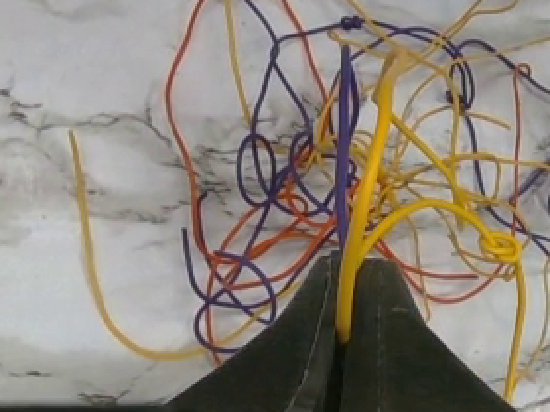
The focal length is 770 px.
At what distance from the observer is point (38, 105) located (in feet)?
1.028

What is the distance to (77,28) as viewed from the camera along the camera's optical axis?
1.049ft

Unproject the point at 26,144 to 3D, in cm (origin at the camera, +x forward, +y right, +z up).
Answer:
(31.1, -9.3, 2.4)

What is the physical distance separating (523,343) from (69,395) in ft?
0.651

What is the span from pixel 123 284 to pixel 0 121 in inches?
3.04

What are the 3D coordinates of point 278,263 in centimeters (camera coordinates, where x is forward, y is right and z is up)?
(33.0, 0.3, -2.4)

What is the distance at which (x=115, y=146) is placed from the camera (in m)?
0.319

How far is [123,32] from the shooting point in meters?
0.324

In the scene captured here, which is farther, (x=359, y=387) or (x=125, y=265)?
(x=125, y=265)

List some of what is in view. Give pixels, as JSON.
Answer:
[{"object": "yellow cable", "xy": [373, 172]}]

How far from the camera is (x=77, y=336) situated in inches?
12.14

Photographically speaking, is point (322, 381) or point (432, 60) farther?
point (432, 60)

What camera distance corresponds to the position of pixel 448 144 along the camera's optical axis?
0.354 metres

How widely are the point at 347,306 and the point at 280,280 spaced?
0.216 m

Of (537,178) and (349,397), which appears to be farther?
(537,178)

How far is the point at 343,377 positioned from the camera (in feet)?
0.295

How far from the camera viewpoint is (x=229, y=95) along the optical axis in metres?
0.332

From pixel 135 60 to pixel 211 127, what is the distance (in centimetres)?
4.1
